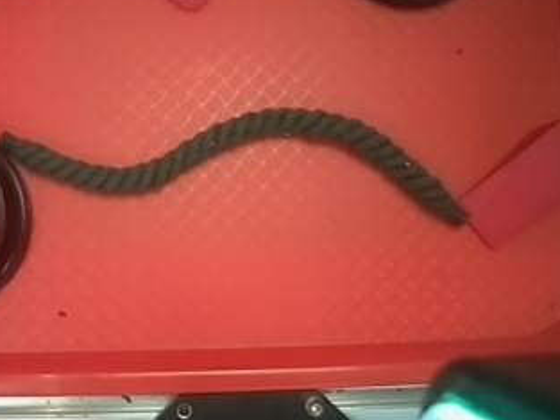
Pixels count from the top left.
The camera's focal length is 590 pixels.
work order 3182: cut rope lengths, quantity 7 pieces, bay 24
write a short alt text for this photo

a dark green twisted rope lies in a wavy curve on a red textured tray.

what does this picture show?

it shows a close view from above of a dark rope on a red tray, with a few partly visible objects around the edges.

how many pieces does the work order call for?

7 pieces

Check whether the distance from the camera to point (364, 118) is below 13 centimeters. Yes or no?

No.

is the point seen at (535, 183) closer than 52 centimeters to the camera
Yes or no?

Yes.

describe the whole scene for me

a dark, twisted length of rope lies in an s-shaped curve across a red surface with a woven-looking texture. a round black object pokes in at the left edge and a flat pinkish-red piece sits at the right. along the bottom there's a raised red rim, a metal strip with a dark bracket, and a blurry dark and teal shape in the corner.

